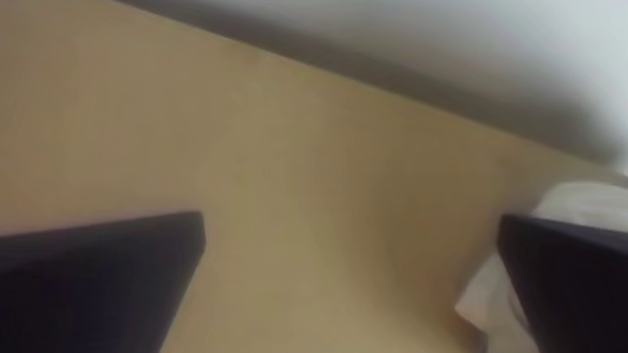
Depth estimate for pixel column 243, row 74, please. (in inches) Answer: 19.6 in
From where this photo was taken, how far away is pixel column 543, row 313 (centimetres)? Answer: 8.6 cm
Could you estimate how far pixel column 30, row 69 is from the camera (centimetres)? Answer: 47.0 cm
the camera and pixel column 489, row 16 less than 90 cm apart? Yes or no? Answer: yes
